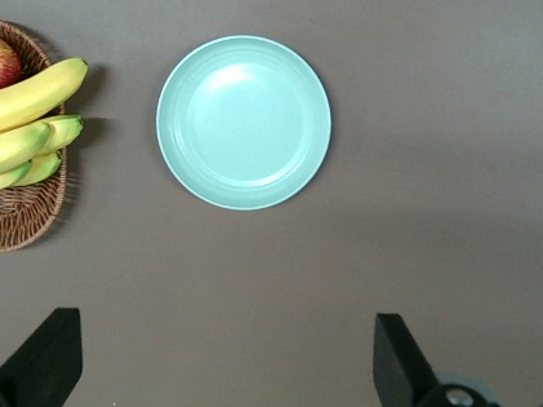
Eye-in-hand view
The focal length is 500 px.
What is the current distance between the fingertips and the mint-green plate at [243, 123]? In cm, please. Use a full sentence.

Measured from the fingertips, the mint-green plate is 43.5 cm away.

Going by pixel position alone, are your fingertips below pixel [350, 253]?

Yes.

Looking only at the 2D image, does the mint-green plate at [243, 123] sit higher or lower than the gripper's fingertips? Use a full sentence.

In the 2D image, the mint-green plate at [243, 123] appears higher than the gripper's fingertips.

